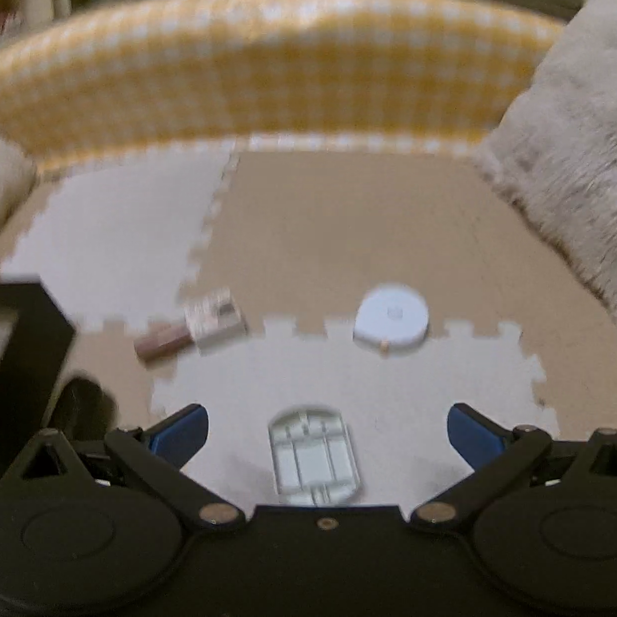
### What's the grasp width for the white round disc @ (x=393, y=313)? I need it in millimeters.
52mm

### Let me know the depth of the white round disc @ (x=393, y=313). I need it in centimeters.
27.1cm

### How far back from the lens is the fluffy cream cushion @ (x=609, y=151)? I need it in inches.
9.6in

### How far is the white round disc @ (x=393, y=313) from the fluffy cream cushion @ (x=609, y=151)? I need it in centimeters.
25.7cm

